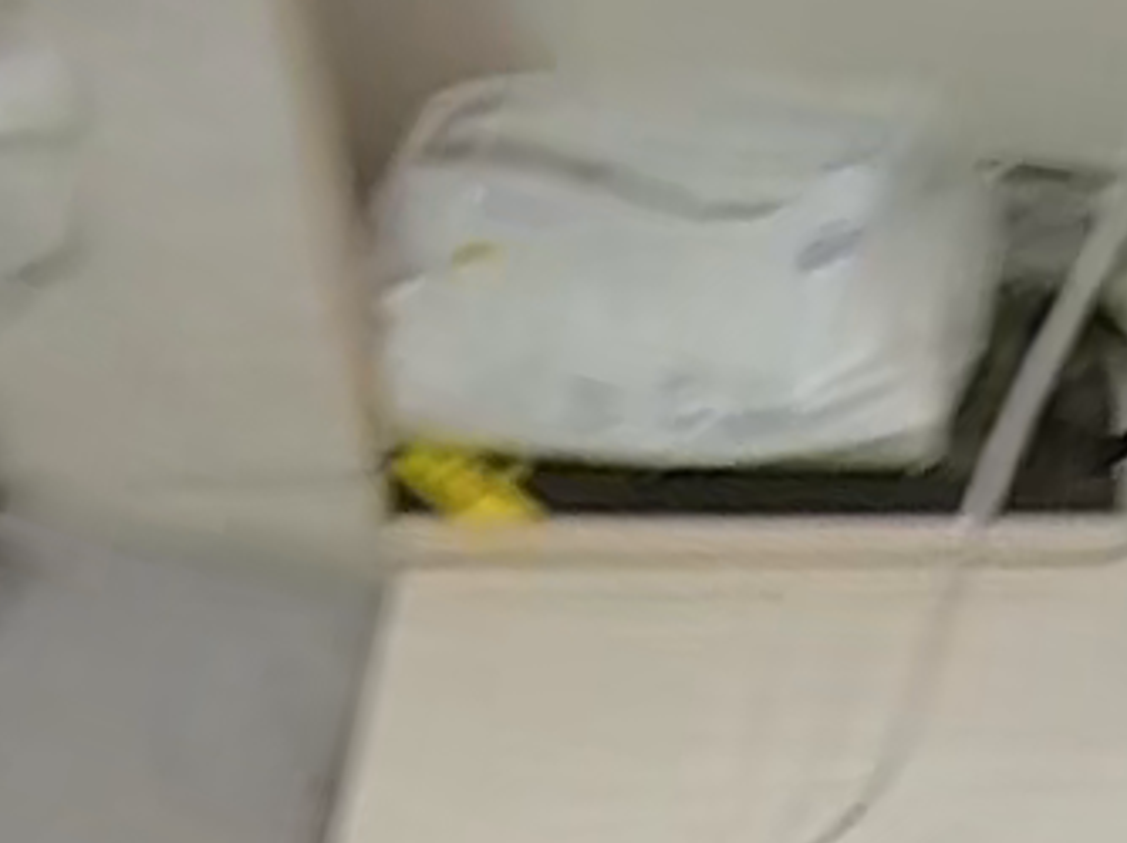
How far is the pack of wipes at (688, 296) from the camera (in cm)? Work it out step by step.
Opposite edges: (374, 264), (997, 280)
Real span ~ 17.7 cm
Span in the image = sqrt((997 - 374)**2 + (280 - 264)**2) = 623 px
Focal length ~ 1910 px
Depth = focal length * real span / span in the image = 1910 * 17.7 / 623 = 54.3 cm
